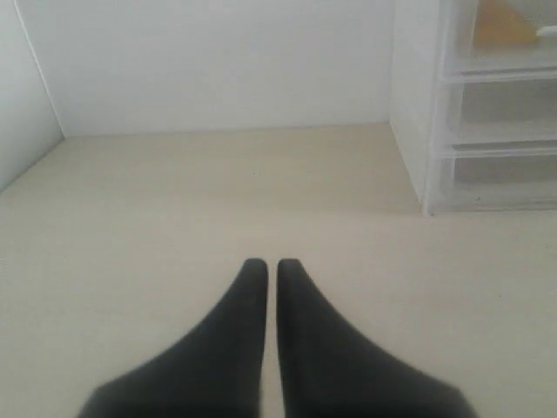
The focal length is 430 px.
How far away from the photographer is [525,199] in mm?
443

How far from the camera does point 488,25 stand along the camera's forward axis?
14.95 inches

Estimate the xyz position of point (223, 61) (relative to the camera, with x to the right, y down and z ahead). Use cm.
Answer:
(-7.9, -19.0, 63.6)

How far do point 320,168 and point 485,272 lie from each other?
24.6 cm

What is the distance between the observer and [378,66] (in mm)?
619

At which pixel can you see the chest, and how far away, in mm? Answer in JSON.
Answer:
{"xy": [418, 104], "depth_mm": 454}

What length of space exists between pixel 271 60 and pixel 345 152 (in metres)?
0.175

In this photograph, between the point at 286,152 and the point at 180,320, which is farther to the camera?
the point at 286,152

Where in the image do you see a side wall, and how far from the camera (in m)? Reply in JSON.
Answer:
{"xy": [26, 87], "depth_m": 0.653}

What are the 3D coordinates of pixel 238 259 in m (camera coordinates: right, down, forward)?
(-0.037, 0.069, 0.420)

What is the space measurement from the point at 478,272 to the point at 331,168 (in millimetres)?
235

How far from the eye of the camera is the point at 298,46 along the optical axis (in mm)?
614

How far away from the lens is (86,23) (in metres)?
0.627

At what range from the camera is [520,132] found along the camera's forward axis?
404 mm

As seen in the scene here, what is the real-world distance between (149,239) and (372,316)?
0.251m

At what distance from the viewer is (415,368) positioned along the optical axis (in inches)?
11.86

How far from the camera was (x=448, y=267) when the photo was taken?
384 millimetres

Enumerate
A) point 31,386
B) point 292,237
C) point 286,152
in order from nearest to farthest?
point 31,386, point 292,237, point 286,152

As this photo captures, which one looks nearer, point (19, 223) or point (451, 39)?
point (451, 39)
